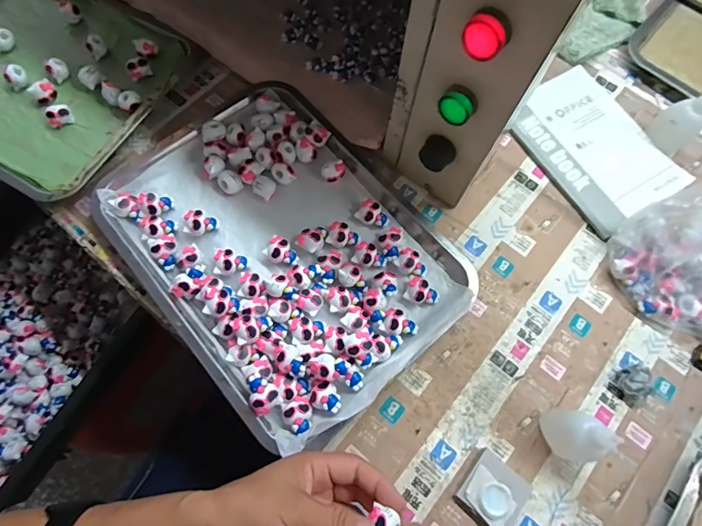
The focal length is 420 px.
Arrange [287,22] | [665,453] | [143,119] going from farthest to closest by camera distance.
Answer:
[287,22] → [143,119] → [665,453]

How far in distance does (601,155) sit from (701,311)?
0.647 ft

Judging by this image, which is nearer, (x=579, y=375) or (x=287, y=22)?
(x=579, y=375)

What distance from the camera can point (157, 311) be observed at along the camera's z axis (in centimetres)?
40.5

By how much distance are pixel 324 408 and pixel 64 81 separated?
0.492m

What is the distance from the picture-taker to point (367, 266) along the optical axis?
0.424m

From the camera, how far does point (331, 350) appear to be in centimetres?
38.5

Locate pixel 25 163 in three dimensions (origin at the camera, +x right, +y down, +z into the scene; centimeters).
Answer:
(-35.9, -10.9, 45.8)

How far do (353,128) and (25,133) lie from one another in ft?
1.237

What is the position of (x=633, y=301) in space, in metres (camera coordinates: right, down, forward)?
(0.291, 0.040, 0.429)

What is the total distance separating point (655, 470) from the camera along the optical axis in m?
0.384

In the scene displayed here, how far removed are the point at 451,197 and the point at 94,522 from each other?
0.416m

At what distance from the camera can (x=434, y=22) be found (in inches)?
11.67

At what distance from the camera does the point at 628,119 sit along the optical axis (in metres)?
0.499

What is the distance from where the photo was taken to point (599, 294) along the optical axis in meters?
0.439

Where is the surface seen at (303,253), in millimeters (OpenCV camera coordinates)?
(-49, -10, 429)

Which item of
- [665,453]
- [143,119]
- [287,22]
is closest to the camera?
[665,453]

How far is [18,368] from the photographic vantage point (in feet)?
1.858

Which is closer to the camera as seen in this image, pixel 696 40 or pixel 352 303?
pixel 352 303

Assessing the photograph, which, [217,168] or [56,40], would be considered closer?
[217,168]

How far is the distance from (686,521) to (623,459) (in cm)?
5.8

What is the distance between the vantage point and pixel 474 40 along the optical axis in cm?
27.1

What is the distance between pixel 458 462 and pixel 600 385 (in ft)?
0.535
